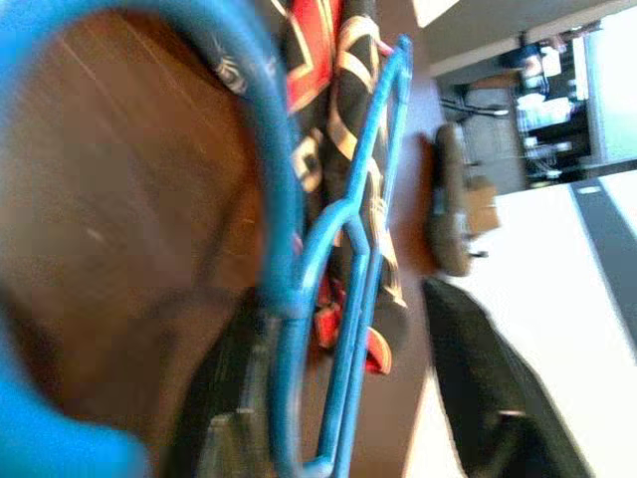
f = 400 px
Question: How far away from the viewer does the surface at (148, 345) sit (inches)? Answer in JSON.
Answer: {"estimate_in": 4.4}

Question: Which is at less depth: the surface at (367, 310) or the surface at (435, 147)? Answer in JSON.
Answer: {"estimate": "surface at (367, 310)"}

Question: is the surface at (23, 211) further away than 1.5in from cam
Answer in JSON.
Answer: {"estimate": true}

Question: Could you estimate how far the surface at (478, 406) is from the camera (inches)? Answer in JSON.
Answer: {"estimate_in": 2.8}

Question: dist the surface at (367, 310) to the surface at (145, 268) (inches)? Answer in JSON.
Answer: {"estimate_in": 3.5}

